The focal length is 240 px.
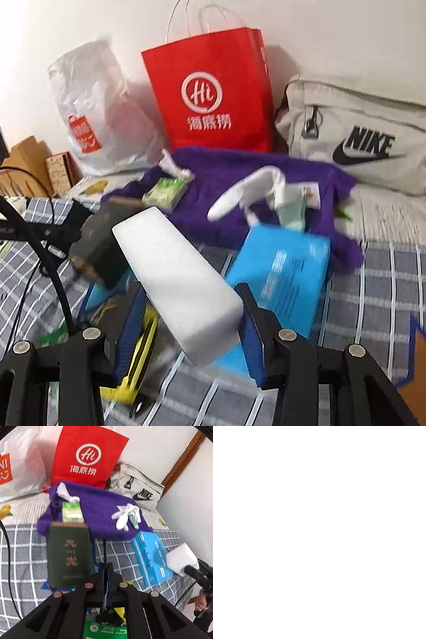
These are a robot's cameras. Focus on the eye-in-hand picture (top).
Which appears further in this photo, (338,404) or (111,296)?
(111,296)

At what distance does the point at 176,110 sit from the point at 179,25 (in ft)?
0.772

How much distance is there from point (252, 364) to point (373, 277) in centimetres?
23.3

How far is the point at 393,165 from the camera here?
1.067 ft

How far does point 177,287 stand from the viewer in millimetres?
108

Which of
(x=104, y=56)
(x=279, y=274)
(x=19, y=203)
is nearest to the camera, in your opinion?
(x=279, y=274)

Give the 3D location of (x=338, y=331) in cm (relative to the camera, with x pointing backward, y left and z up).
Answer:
(-19.5, -12.8, -11.4)

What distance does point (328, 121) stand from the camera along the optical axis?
36.5 centimetres

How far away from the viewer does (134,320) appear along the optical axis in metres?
0.086

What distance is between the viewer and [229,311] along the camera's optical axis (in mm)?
97

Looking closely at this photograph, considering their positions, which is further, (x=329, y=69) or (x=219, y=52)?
(x=329, y=69)

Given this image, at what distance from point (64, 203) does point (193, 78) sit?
38.0 centimetres

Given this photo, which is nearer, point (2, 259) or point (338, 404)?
point (338, 404)

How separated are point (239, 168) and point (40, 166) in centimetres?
89.4

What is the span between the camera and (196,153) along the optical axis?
50.1 centimetres

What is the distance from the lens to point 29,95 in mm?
699

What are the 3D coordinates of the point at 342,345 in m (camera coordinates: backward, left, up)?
(-0.182, -0.128, -0.123)

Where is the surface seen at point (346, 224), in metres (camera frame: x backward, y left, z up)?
(-0.310, -0.193, -0.014)

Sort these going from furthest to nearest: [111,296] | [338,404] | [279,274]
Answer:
[111,296] → [279,274] → [338,404]

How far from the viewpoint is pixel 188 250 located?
0.127m

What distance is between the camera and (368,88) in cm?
32.1

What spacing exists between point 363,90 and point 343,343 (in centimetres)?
39.1

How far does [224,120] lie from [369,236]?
13.13 inches
